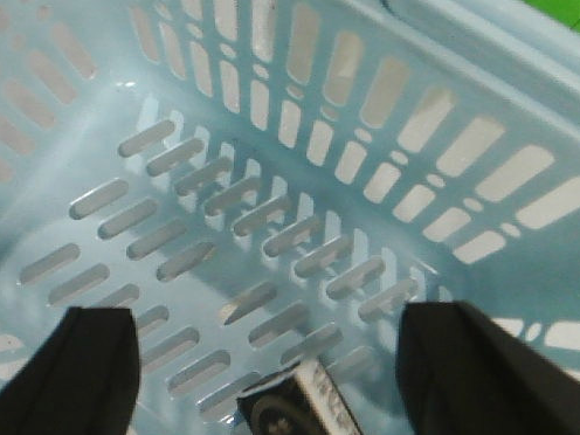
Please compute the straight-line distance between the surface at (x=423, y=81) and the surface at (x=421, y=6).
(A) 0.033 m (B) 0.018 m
(A)
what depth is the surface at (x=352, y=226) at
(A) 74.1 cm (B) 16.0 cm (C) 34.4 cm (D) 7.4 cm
(C)
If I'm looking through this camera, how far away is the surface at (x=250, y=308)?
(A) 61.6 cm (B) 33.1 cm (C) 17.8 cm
(B)
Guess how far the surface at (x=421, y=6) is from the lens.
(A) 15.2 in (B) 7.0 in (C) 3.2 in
(B)
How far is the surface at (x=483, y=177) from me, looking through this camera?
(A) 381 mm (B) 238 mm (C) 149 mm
(B)
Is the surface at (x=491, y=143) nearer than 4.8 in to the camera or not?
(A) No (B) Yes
(A)
